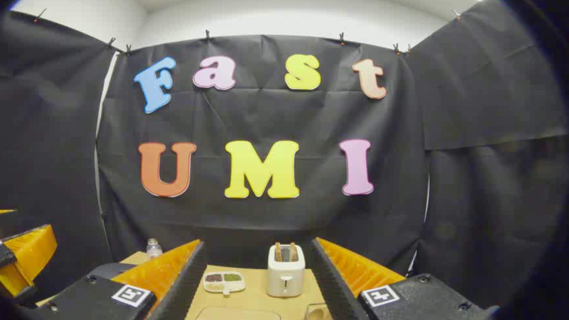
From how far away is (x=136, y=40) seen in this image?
3.688 feet

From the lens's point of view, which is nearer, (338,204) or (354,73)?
(338,204)

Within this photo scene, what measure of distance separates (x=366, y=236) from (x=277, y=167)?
0.628 metres

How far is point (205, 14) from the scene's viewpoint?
3.884ft

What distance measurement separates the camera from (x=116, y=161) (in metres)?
0.828

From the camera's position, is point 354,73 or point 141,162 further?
point 354,73

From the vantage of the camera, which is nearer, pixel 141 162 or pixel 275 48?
pixel 141 162

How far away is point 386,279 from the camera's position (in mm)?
82

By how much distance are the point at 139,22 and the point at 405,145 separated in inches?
90.39

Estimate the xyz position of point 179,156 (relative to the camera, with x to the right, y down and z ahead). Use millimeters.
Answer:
(-520, -23, 944)

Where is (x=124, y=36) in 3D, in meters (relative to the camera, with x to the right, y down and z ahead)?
(-1.227, -1.159, 1.007)

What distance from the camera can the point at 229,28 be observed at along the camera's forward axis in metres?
1.150

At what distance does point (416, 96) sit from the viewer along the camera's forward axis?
43.76 inches

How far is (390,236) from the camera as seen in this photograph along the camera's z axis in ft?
3.196

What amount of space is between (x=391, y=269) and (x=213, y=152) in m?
1.259

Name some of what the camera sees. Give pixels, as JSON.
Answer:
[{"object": "chopstick holder", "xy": [319, 319]}, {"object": "rice cooker", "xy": [113, 268]}]

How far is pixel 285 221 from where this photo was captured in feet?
3.157

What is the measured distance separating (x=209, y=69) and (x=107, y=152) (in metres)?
0.767
